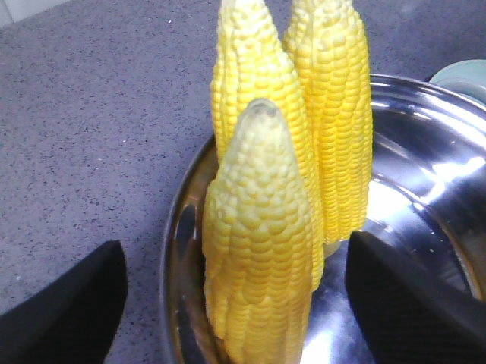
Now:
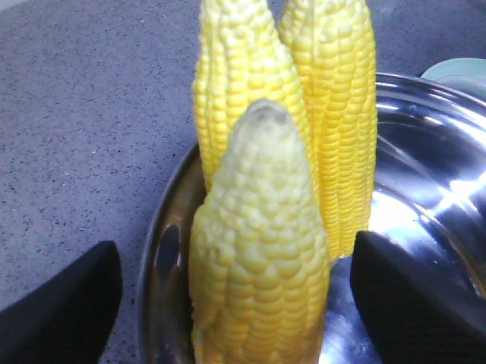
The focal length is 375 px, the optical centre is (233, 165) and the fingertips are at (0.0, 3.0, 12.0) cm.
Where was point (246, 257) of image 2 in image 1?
[244, 217]
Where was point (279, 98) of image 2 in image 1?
[280, 96]
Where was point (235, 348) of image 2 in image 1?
[236, 291]
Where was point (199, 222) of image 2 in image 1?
[211, 192]
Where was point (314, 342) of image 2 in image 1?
[301, 294]
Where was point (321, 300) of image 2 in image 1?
[304, 256]
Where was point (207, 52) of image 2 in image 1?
[222, 58]
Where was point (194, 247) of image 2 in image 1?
[207, 211]
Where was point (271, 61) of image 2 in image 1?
[274, 66]
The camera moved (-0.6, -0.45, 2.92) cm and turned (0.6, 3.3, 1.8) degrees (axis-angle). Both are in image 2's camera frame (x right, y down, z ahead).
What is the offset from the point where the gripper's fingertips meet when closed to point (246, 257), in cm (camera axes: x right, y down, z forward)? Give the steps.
Same point in image 1: (244, 217)
Lens distortion: small
Corrected for the turn = (244, 217) rotated by (-0.6, -3.3, -1.8) degrees = (224, 221)
Disparity in y = 221 - 257 = -36 px
Pixels from centre = 221 - 165 = 56 px
Depth = (focal length * move down - pixels from centre * move ahead) / disparity = (375 * (-0.45) - 56 * 2.92) / (-36) = (-168.75 - 163.52) / (-36) = -332.27 / (-36) = 9.2 cm
Right of the camera = (x - centre x) * depth / focal length = (246 - 233) * 9.2 / 375 = 0.3 cm
Down from the camera = (y - centre y) * depth / focal length = (257 - 165) * 9.2 / 375 = 2.3 cm
From the fingertips = (right, down, depth) - fingertips = (0.3, 2.3, 9.2) - (0.0, 3.0, 12.0) = (0.3, -0.7, -2.8) cm
Is that point where the fingertips would close? maybe
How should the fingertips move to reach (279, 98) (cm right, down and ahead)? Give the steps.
Same point in image 1: (280, 96)
Lens distortion: small
Corrected for the turn = (280, 96) rotated by (-0.6, -3.3, -1.8) degrees = (256, 99)
Disparity in x = 256 - 279 = -23 px
Pixels from centre = 256 - 233 = 23 px
Depth = (focal length * move right - pixels from centre * move ahead) / disparity = (375 * (-0.6) - 23 * 2.92) / (-23) = (-225 - 67.16) / (-23) = -292.16 / (-23) = 12.7 cm
Right of the camera = (x - centre x) * depth / focal length = (279 - 233) * 12.7 / 375 = 1.6 cm
Down from the camera = (y - centre y) * depth / focal length = (98 - 165) * 12.7 / 375 = -2.3 cm
From the fingertips = (right, down, depth) - fingertips = (1.6, -2.3, 12.7) - (0.0, 3.0, 12.0) = (1.6, -5.3, 0.7) cm
Is that point where the fingertips would close? no
